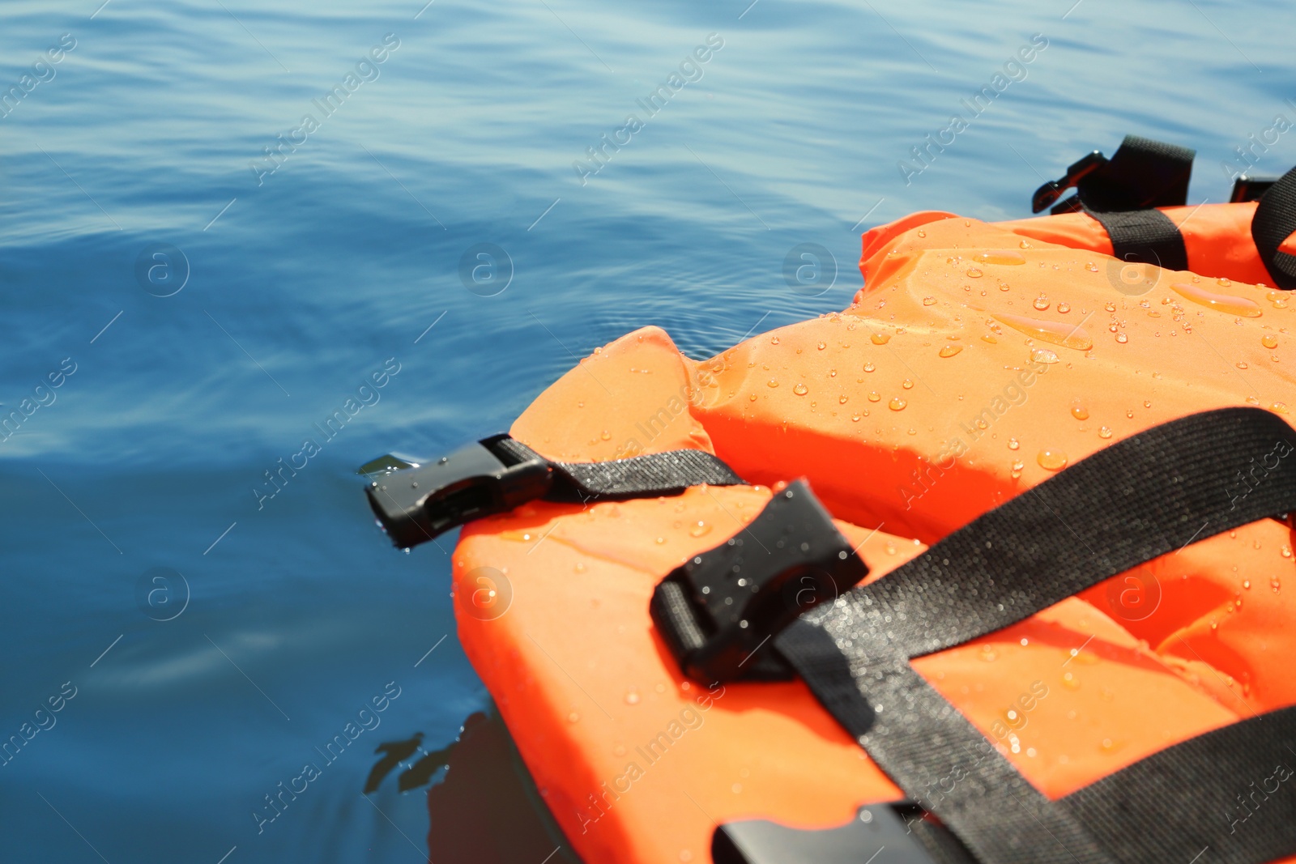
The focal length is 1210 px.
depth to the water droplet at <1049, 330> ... 46.0 cm
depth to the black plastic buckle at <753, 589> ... 33.8 cm
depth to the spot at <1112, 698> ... 34.1 cm
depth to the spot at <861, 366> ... 44.2 cm
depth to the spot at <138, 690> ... 46.7 cm
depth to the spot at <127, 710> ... 45.9 cm
